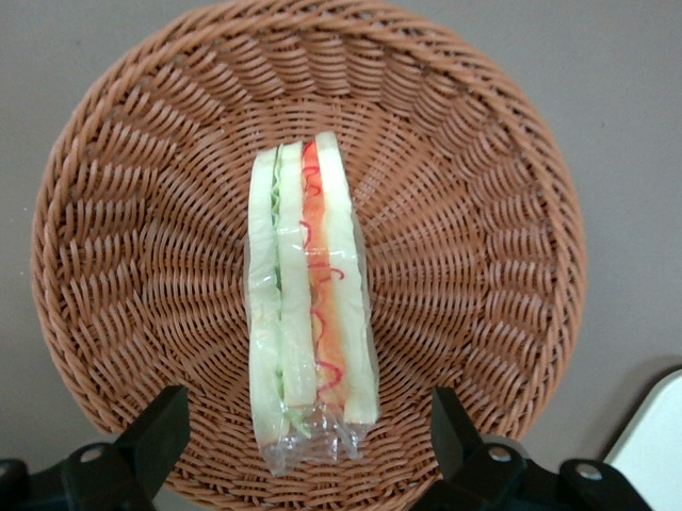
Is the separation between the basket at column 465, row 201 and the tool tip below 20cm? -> Yes.
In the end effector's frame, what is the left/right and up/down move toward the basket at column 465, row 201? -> Right by 8.6cm, then up by 7.3cm.
